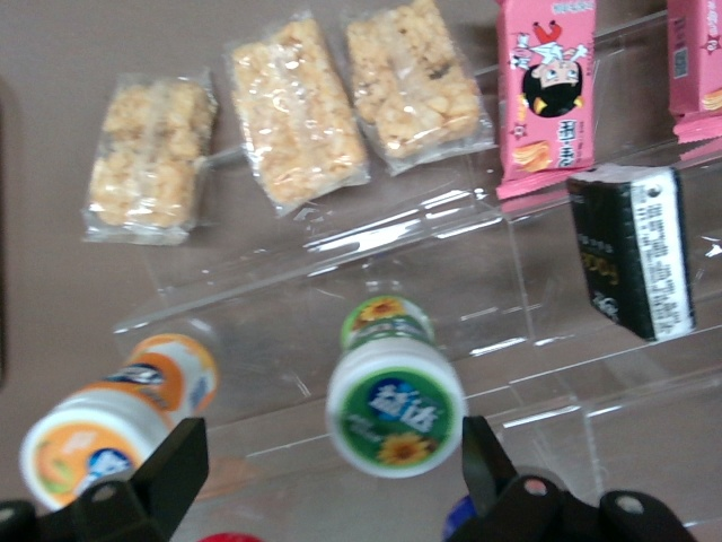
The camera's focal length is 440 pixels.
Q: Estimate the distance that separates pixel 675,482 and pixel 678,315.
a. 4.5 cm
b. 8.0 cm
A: b. 8.0 cm
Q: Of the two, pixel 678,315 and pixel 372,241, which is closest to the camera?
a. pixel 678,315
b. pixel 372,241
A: a. pixel 678,315
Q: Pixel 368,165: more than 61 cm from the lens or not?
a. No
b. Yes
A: a. No
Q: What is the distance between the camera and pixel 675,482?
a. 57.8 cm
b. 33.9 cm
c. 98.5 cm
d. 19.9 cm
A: d. 19.9 cm
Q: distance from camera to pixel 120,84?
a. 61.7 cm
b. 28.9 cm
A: b. 28.9 cm
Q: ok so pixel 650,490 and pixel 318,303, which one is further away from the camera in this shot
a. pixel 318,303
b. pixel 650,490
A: a. pixel 318,303
